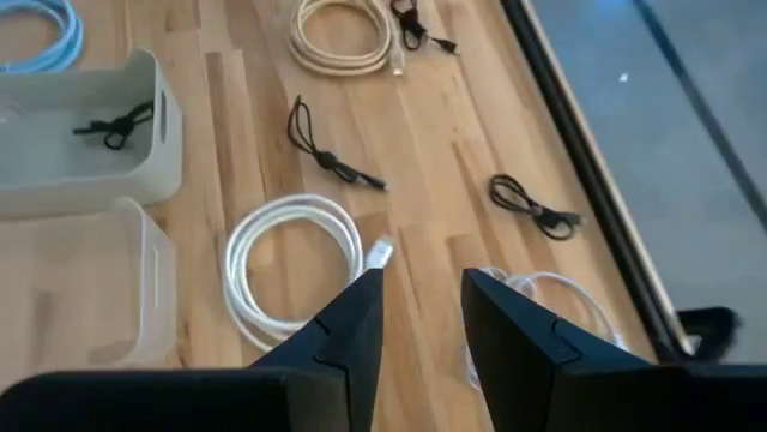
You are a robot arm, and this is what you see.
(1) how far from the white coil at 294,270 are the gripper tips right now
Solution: Around 313 millimetres to the white coil at 294,270.
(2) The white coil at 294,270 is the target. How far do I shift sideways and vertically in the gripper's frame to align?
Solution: You'd move 111 millimetres left and 137 millimetres down.
